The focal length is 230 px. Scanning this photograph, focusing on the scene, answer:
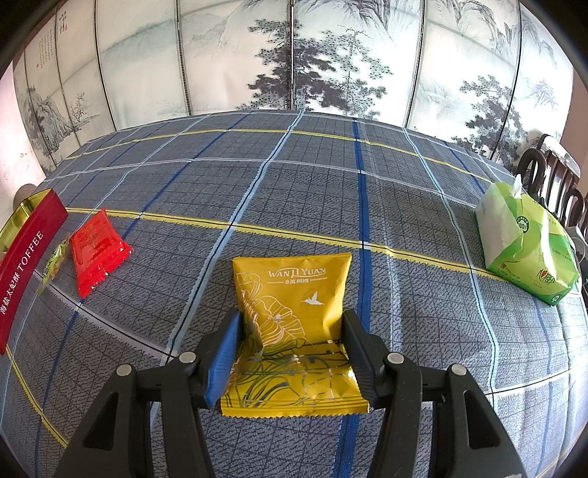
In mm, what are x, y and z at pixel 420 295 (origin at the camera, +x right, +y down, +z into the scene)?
(88, 28, 133)

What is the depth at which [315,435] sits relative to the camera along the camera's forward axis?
83mm

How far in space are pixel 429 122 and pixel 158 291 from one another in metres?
1.075

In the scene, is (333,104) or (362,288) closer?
(362,288)

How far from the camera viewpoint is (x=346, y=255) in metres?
0.132

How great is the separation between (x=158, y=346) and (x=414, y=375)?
13.2cm

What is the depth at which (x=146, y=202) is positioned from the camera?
200mm

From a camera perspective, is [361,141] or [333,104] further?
[333,104]

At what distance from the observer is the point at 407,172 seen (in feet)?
0.788

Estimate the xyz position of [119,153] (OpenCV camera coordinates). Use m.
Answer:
(-0.333, -0.198, 0.316)

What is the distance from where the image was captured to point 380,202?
0.196 m

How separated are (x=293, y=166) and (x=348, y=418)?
9.20 inches

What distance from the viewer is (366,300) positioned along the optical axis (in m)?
0.132

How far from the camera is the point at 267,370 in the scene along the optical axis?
3.59 inches

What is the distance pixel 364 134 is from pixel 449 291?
0.285 metres

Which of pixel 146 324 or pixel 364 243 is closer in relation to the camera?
pixel 146 324

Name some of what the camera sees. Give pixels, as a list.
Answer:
- green tissue pack (526, 243)

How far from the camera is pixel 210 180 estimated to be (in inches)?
8.62
